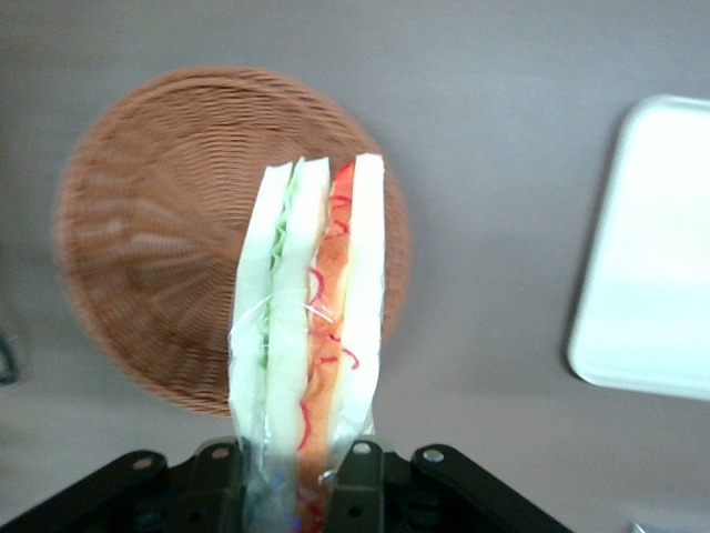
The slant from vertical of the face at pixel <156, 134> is 39°.
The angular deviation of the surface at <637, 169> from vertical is 90°.
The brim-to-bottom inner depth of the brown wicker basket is 1.9 in.
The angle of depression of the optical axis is 78°.
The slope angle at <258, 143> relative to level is 2°.
